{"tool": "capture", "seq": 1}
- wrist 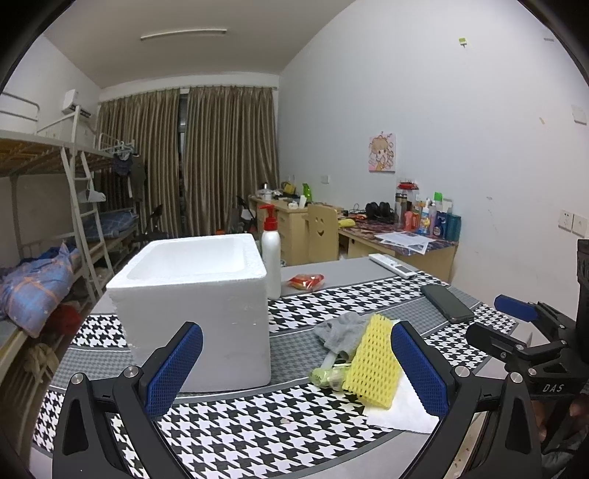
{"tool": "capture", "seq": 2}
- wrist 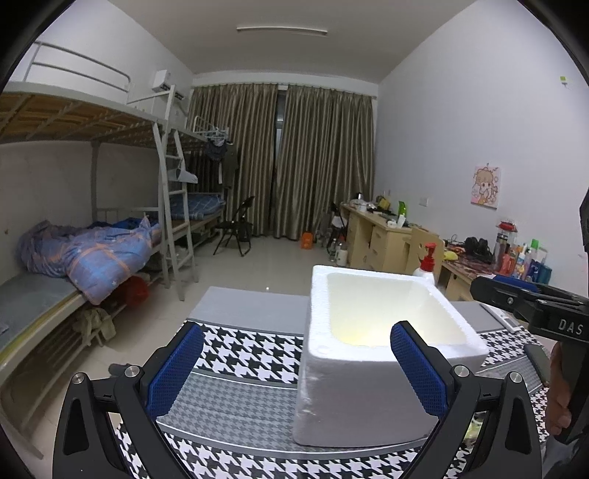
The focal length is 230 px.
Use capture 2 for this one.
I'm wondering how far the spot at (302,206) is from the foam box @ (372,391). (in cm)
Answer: 370.3 centimetres
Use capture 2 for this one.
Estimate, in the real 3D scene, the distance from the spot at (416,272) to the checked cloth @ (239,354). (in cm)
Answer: 35.3 centimetres
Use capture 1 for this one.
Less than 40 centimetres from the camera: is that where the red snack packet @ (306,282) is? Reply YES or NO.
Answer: NO
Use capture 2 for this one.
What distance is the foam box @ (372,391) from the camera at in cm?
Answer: 15.7 centimetres
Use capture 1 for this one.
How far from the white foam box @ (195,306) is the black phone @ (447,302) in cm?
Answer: 50.7 centimetres
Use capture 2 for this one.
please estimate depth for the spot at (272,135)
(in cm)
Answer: 337.1 centimetres
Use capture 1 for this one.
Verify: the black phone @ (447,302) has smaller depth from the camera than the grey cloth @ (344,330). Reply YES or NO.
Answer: NO
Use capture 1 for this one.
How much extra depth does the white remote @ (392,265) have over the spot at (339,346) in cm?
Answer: 35.6 centimetres
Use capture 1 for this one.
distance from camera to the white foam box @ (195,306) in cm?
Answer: 20.6 centimetres
